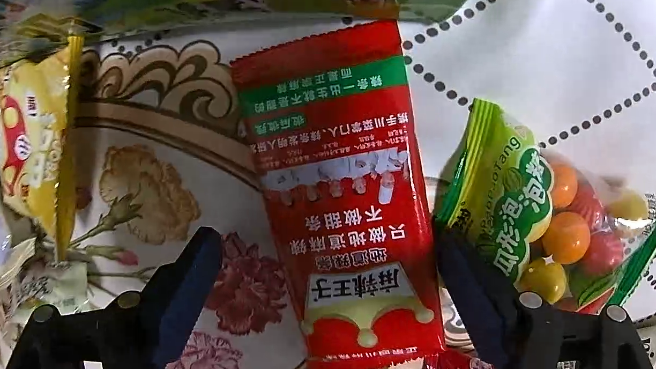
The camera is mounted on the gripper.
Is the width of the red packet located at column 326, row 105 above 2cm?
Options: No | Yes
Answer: Yes
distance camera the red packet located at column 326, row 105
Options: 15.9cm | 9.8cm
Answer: 9.8cm
